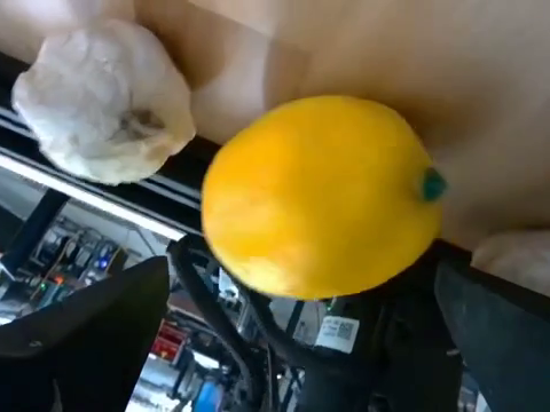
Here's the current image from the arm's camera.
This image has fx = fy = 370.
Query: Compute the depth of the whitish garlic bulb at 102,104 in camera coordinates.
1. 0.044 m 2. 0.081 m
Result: 2.
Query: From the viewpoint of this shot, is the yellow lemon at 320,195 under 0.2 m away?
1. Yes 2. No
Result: 1.
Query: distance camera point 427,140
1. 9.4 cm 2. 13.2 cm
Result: 1.
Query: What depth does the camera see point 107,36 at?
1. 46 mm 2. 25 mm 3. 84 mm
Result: 3.
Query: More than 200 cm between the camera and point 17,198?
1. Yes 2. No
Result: 1.
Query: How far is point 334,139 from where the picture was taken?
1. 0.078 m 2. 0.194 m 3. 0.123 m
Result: 1.
